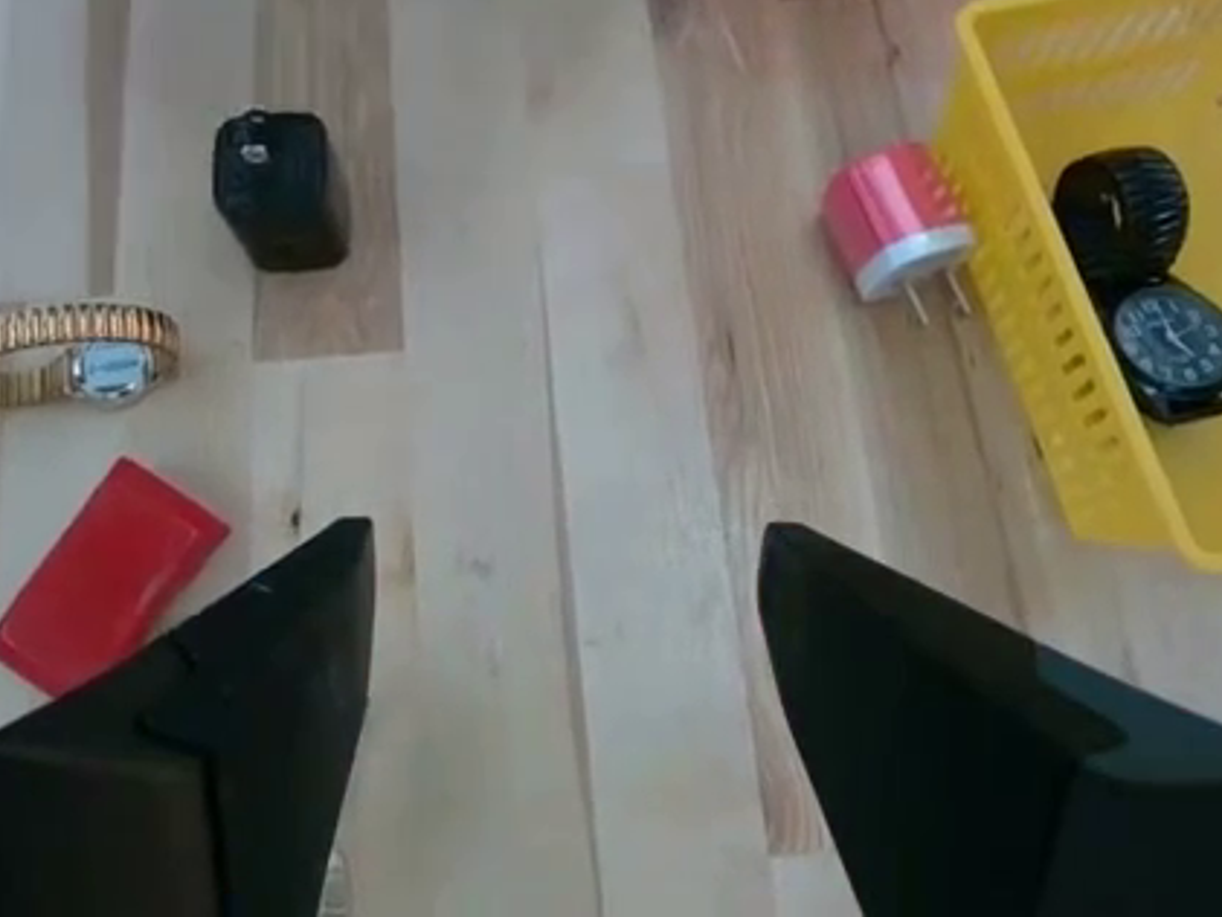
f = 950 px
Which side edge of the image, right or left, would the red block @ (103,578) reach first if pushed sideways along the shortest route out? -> Left.
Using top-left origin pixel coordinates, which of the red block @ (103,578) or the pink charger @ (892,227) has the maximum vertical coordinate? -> The red block.
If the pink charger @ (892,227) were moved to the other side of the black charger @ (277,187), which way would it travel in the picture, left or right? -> Left.
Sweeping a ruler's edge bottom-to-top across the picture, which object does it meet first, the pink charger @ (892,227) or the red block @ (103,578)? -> The red block.
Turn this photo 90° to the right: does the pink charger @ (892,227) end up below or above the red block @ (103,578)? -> Below.
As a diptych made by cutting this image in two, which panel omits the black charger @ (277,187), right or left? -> Right.
